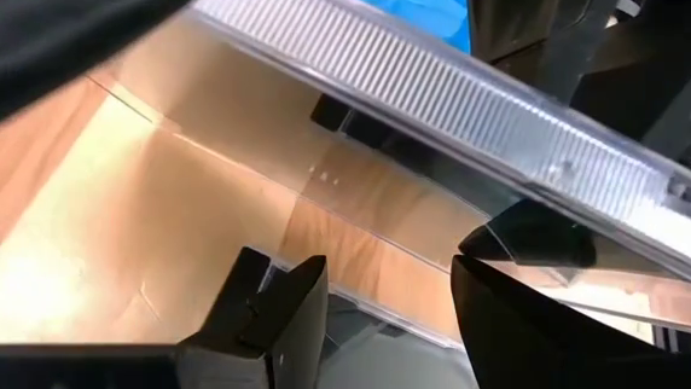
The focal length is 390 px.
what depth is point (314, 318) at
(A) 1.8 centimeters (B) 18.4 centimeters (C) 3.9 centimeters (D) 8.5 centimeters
(D) 8.5 centimeters

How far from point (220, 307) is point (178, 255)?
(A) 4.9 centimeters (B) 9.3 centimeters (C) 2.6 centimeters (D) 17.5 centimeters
(C) 2.6 centimeters

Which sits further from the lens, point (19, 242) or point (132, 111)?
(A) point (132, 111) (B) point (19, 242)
(A) point (132, 111)

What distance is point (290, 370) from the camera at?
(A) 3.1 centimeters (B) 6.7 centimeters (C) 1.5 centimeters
(B) 6.7 centimeters

